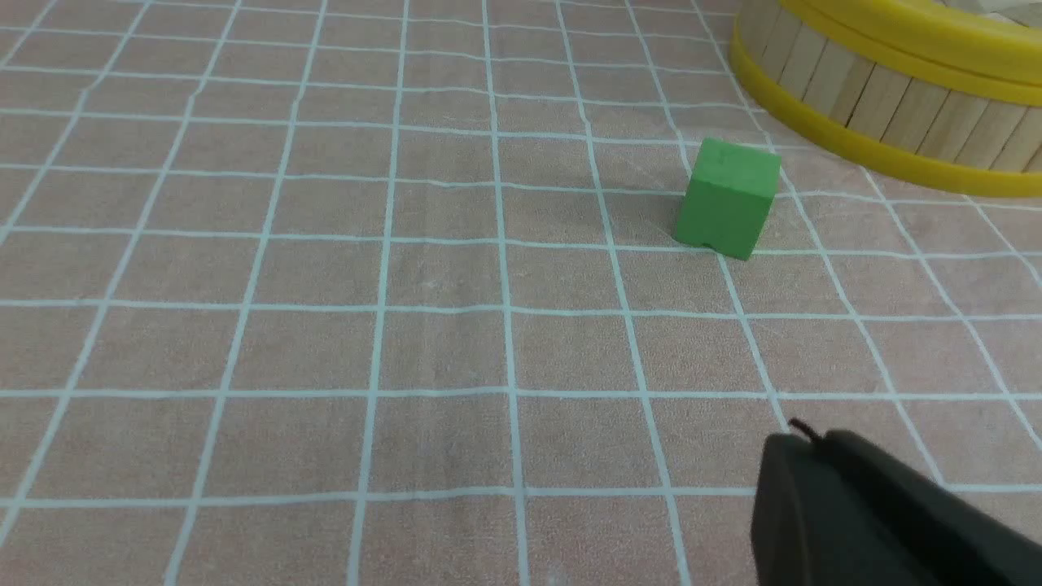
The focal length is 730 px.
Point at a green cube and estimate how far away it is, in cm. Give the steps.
Position in the image: (728, 198)
Edge pixels: (713, 249), (744, 146)
Apparent span = sqrt((744 - 713)^2 + (249 - 146)^2) = 108 px
True span ≈ 4.6 cm
Depth = focal length * true span / apparent span = 730 * 4.6 / 108 = 31.1 cm
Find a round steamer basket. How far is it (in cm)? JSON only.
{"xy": [899, 78], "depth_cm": 34.8}
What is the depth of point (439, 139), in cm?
35.7
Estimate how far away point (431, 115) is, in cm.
37.0
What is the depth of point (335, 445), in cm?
23.1
